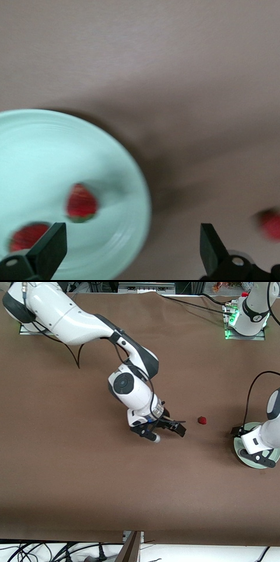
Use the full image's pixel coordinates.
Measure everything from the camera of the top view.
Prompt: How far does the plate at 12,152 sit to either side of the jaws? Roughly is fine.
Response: Left by 12 centimeters.

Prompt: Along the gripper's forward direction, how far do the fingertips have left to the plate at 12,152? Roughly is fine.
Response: 5 centimeters.

